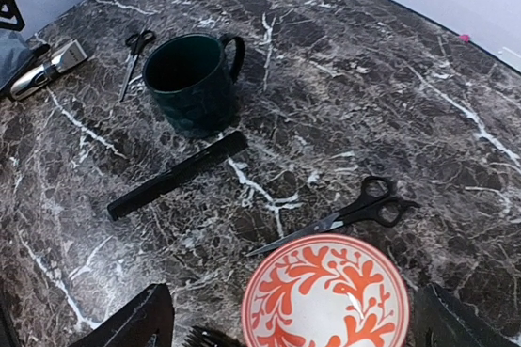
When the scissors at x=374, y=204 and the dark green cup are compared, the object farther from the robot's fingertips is the dark green cup.
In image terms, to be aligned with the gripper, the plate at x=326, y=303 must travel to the left.
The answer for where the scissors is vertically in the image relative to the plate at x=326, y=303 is up.
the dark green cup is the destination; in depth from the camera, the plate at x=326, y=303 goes farther
